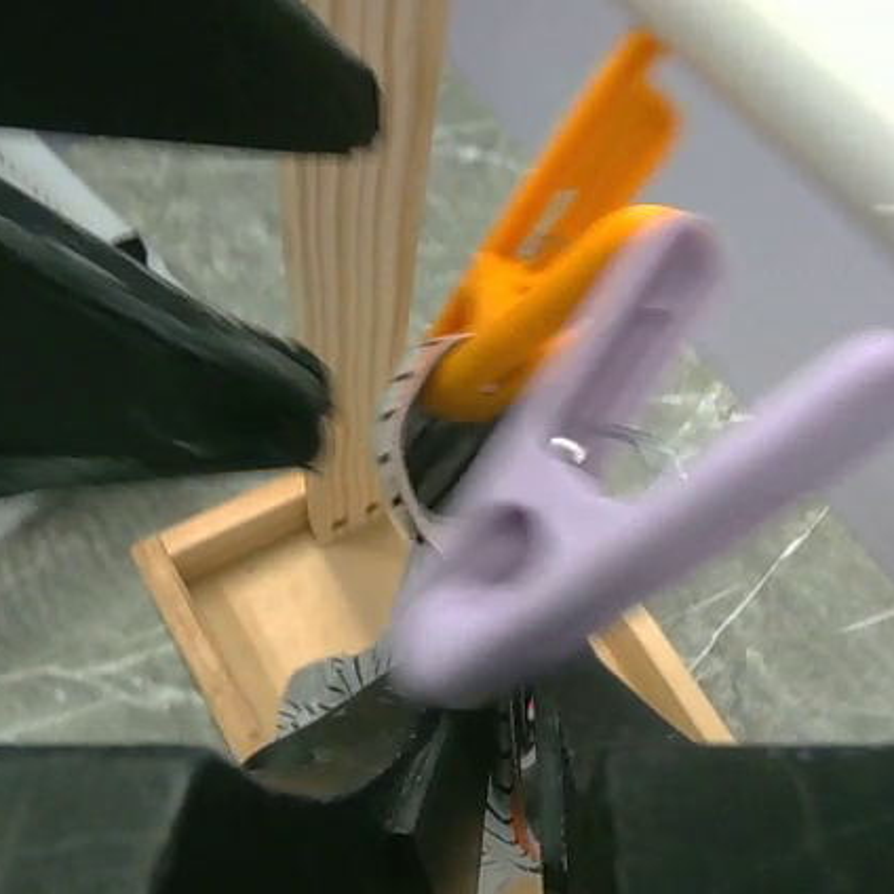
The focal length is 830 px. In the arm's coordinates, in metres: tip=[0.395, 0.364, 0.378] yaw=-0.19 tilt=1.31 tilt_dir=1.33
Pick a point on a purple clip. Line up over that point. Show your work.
Purple clip: at (542, 559)
Where the gripper would land: (513, 604)
Error right in the picture ≈ -0.005 m (measured in the arm's xy plane; from this camera angle, the point appears right of the landing spot)
Error up in the picture ≈ -0.012 m (measured in the arm's xy plane; from this camera angle, the point appears above the landing spot)
Picture right, in the arm's axes = (cos(yaw), sin(yaw)) = (cos(-0.19), sin(-0.19)) = (0.982, -0.189)
Picture up, in the arm's axes = (-sin(yaw), cos(yaw)) = (0.189, 0.982)
Move = error right × picture right + error up × picture up = -0.005 × (0.982, -0.189) + (-0.012) × (0.189, 0.982) = (-0.007, -0.011) m
Target = tip + move = (0.395, 0.364) + (-0.007, -0.011) = (0.388, 0.353) m
Length of the move = √((-0.007)² + (-0.011)²) = 0.013 m
Lined up already (within 0.02 m)? 0.013 < 0.02, so yes
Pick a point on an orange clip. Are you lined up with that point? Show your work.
Orange clip: at (572, 216)
Where the gripper would land: (513, 604)
Error right in the picture ≈ -0.001 m
Error up in the picture ≈ 0.042 m
Picture right, in the arm's axes = (cos(yaw), sin(yaw)) = (cos(-0.19), sin(-0.19)) = (0.982, -0.189)
Picture up, in the arm's axes = (-sin(yaw), cos(yaw)) = (0.189, 0.982)
Move = error right × picture right + error up × picture up = -0.001 × (0.982, -0.189) + 0.042 × (0.189, 0.982) = (0.007, 0.041) m
Target = tip + move = (0.395, 0.364) + (0.007, 0.041) = (0.402, 0.405) m
Length of the move = √(0.007² + 0.041²) = 0.042 m
Lined up (within 0.02 m)? 0.042 ≥ 0.02, so no
